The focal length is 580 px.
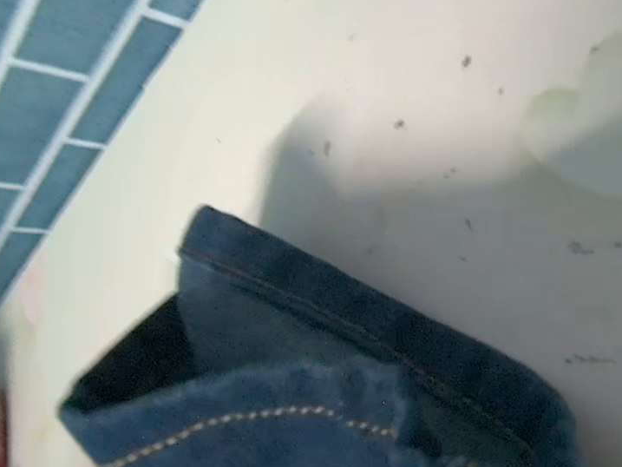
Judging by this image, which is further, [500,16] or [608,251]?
[500,16]

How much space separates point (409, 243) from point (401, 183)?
16 mm

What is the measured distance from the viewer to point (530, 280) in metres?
0.126

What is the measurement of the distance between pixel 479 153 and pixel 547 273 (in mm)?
35

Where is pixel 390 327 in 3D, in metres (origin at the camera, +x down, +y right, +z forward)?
(0.023, 0.022, 0.151)

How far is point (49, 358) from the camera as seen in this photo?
0.423m

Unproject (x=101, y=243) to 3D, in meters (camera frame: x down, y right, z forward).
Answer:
(0.005, -0.106, 0.365)

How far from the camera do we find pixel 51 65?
0.365m

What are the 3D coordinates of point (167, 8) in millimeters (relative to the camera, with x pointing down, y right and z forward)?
(-109, -68, 335)

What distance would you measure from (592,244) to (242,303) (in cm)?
10.1

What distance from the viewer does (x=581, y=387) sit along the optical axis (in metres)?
0.113

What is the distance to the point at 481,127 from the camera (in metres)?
0.142

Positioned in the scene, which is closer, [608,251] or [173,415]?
[608,251]

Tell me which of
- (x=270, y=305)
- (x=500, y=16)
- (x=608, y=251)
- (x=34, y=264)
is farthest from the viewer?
(x=34, y=264)

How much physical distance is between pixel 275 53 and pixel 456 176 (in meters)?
0.107

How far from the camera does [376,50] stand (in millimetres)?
180

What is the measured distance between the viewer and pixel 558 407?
0.375 feet

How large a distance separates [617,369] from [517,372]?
23 mm

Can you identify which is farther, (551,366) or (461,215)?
(461,215)

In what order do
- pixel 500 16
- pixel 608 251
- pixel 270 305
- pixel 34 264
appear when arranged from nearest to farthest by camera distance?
pixel 608 251, pixel 500 16, pixel 270 305, pixel 34 264

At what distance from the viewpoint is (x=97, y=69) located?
14.63 inches

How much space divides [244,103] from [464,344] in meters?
0.145

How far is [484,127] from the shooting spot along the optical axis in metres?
0.141
